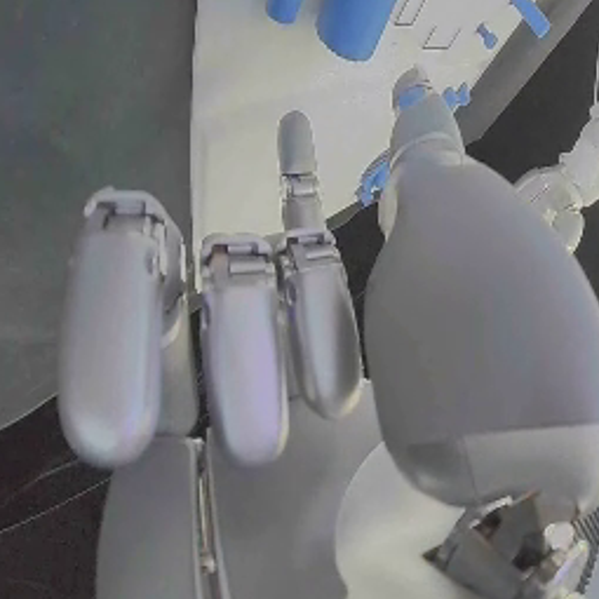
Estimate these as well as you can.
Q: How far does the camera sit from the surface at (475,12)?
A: 185 millimeters.
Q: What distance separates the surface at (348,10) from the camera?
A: 106 millimeters.
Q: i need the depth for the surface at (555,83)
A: 492 millimeters.
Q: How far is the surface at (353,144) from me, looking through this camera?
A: 279 millimeters.
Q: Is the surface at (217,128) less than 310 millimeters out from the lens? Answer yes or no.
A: Yes.
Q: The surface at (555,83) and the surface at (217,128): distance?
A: 780 millimeters.
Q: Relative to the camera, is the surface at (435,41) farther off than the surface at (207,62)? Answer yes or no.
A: Yes.
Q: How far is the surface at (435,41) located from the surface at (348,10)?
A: 103 millimeters.
